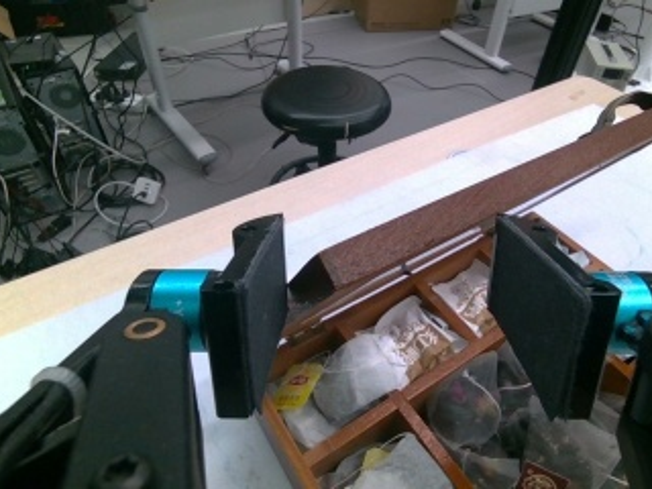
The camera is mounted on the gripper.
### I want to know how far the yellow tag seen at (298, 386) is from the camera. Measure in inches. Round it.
roughly 10 in

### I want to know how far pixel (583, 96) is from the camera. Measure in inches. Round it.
roughly 25 in

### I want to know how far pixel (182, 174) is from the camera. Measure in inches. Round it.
roughly 61 in

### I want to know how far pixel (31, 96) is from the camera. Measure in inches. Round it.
roughly 52 in

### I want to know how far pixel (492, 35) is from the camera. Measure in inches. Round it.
roughly 84 in

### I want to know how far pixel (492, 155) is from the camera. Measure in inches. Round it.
roughly 19 in

